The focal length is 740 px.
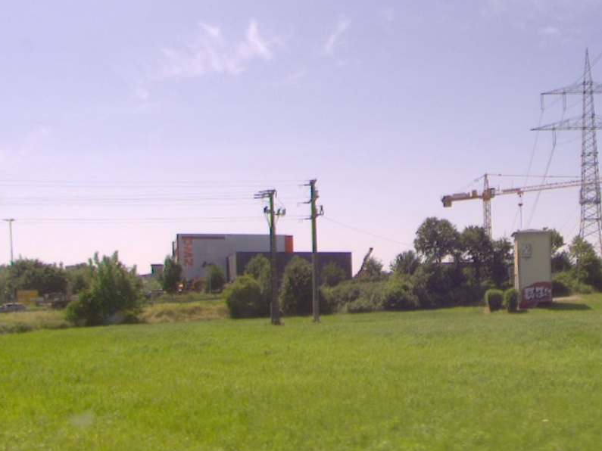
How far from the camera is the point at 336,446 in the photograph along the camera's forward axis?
13.0 metres

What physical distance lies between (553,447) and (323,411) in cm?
631

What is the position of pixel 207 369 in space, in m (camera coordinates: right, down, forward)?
(-3.35, 5.07, 28.06)

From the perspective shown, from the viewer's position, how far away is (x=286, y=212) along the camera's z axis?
81966 mm

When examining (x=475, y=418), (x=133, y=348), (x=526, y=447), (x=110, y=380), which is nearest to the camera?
(x=526, y=447)

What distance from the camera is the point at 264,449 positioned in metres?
13.1

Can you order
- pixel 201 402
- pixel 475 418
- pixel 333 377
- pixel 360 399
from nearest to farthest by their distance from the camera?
pixel 475 418 < pixel 360 399 < pixel 201 402 < pixel 333 377

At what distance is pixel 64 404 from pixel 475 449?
12210 mm

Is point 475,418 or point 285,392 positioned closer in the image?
point 475,418

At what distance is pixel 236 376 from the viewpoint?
86.4ft

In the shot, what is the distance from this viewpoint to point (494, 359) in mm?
26347

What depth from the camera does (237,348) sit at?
40665mm

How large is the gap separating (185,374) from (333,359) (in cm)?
721

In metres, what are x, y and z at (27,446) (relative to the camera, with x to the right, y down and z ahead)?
(-5.02, 4.03, 14.92)

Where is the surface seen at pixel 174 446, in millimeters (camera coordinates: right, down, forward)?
(-2263, 3855, 13943)

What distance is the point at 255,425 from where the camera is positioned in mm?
15554

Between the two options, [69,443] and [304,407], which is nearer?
[69,443]

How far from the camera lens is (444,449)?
39.3ft

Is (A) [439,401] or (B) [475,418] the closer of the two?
(B) [475,418]

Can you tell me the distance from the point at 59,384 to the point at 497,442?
17.8 metres

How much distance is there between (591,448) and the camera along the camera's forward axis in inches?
434

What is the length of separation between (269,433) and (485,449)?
4.62 metres

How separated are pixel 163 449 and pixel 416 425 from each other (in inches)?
188
